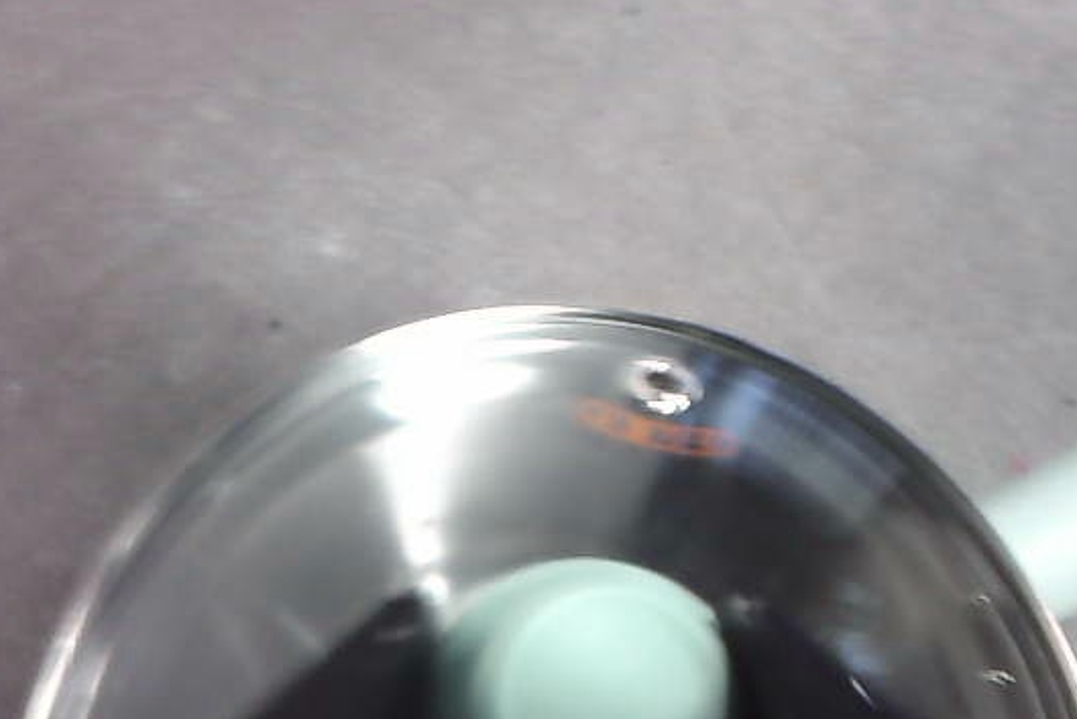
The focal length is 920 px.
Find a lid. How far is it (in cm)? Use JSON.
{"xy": [467, 449], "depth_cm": 17.0}
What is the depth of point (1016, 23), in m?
0.445
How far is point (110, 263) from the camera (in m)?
0.338
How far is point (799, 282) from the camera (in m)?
0.361
